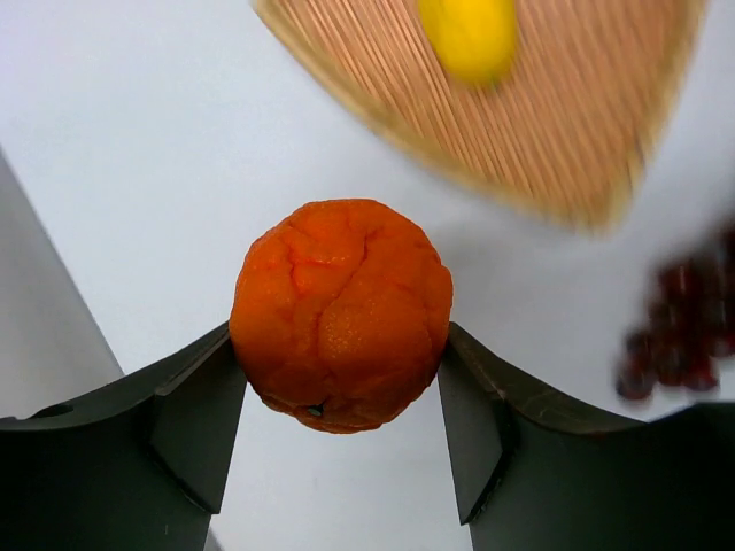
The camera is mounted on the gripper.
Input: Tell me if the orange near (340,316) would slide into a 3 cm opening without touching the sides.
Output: No.
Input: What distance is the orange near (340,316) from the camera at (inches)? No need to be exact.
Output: 4 in.
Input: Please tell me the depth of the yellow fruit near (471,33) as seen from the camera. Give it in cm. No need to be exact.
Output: 21 cm.
